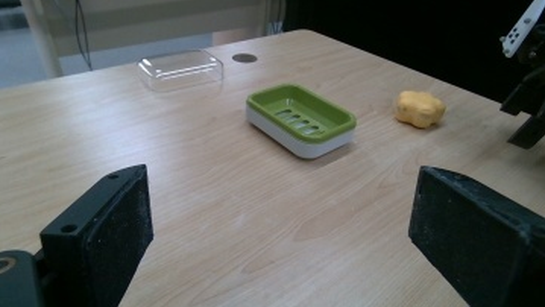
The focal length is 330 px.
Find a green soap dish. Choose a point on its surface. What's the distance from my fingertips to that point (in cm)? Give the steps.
Where the fingertips would meet: at (276, 183), depth: about 11.2 cm
Green soap dish: at (307, 122), depth: about 44.7 cm
Forward = object depth - fingertip depth = 44.7 - 11.2 = 33.5 cm
Right of the fingertips: about 7.1 cm
Down from the fingertips: about -7.7 cm
Straight-line distance = sqrt(forward^2 + right^2 + down^2) = sqrt(33.5^2 + 7.1^2 + (-7.7)^2) = 35.1 cm
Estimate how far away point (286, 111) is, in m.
0.466
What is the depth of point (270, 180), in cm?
36.6
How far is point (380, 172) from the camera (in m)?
0.383
